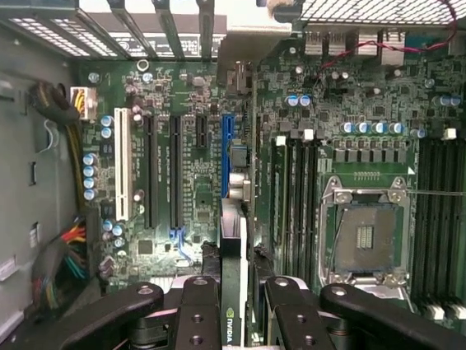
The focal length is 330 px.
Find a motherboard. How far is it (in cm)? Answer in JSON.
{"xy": [344, 142], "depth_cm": 26.4}
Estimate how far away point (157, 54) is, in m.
0.24
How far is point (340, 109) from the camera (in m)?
0.26
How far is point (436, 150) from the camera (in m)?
0.26
